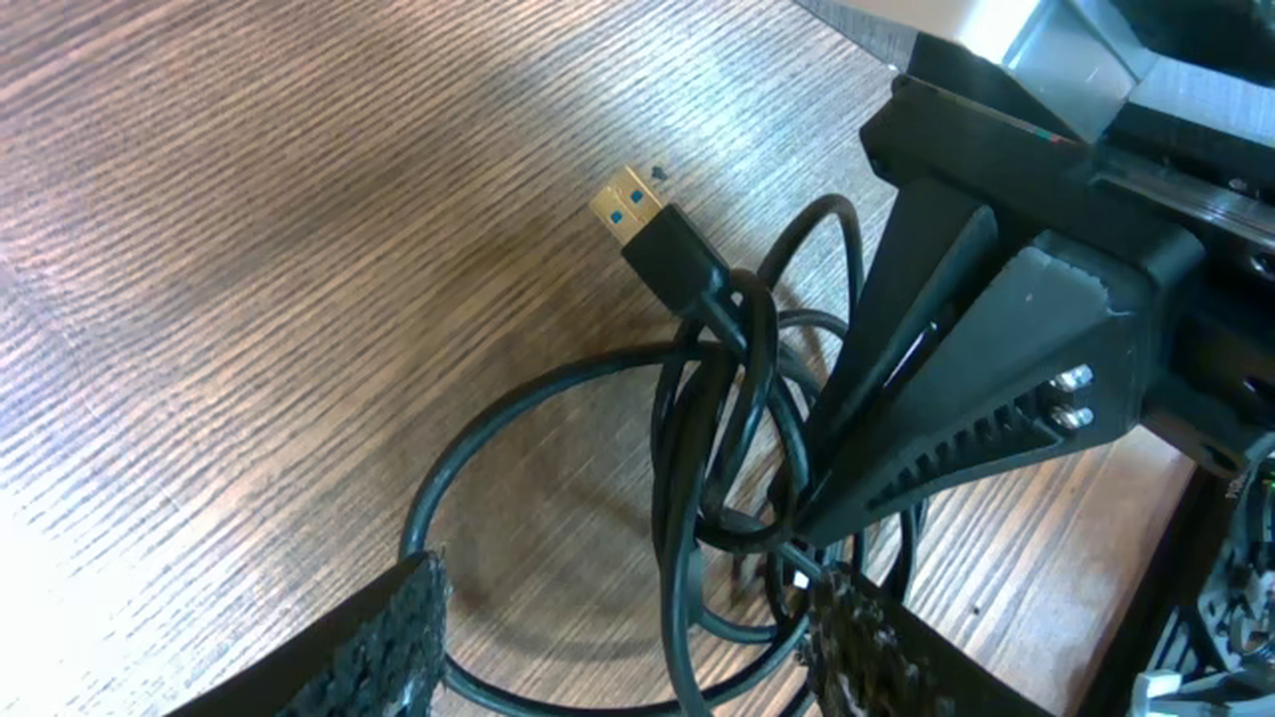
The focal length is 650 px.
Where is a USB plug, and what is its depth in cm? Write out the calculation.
Pixel: (644, 216)
Opposite edges: (609, 184), (714, 306)
Size in the image = sqrt((714 - 609)^2 + (306 - 184)^2) = 161 px
Real size: about 3.5 cm
Depth = focal length * real size / size in the image = 650 * 3.5 / 161 = 14.1 cm
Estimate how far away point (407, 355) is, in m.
0.173
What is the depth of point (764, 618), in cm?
23.3
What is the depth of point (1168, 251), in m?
0.102
